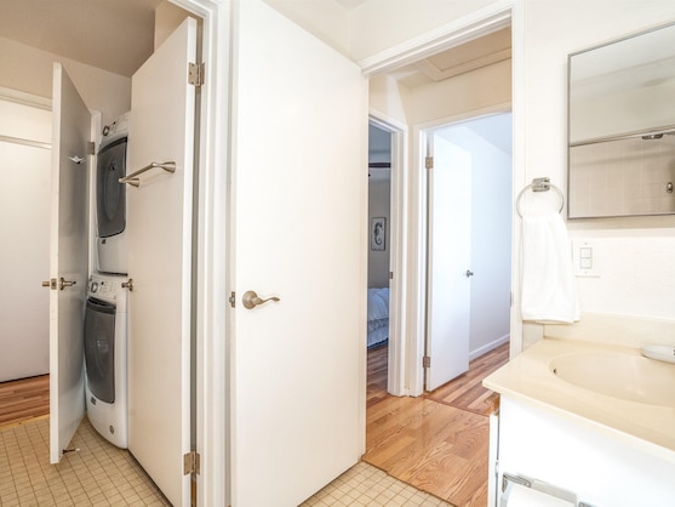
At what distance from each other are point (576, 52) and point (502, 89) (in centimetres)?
125

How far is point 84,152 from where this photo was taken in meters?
2.10

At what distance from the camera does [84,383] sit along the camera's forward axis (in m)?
2.11

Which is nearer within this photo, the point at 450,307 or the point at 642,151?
the point at 642,151

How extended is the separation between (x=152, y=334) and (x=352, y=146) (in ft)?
4.21

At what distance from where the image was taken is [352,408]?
5.65 ft

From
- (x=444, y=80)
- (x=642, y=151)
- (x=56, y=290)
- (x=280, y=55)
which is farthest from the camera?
(x=444, y=80)

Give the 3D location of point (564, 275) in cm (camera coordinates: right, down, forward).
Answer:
(76, 8, 116)

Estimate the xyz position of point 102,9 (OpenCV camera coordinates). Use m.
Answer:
(-1.39, -1.45, 1.99)

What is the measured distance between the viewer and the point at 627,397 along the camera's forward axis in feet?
3.13

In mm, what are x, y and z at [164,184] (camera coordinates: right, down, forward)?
(-726, -287, 1411)

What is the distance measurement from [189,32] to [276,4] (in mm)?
466

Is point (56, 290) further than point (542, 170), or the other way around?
point (56, 290)

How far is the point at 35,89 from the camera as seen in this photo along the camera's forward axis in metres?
2.41

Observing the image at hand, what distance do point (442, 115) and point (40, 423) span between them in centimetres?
340

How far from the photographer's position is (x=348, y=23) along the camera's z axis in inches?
73.7

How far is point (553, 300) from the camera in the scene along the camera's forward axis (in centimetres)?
116

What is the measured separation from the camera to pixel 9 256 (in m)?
2.67

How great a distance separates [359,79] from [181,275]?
51.1 inches

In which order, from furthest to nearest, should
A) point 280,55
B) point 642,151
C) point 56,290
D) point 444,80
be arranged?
point 444,80 → point 56,290 → point 280,55 → point 642,151

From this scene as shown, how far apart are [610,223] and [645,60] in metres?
0.50

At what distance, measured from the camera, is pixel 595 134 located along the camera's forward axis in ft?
3.75

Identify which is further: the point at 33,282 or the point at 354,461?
the point at 33,282
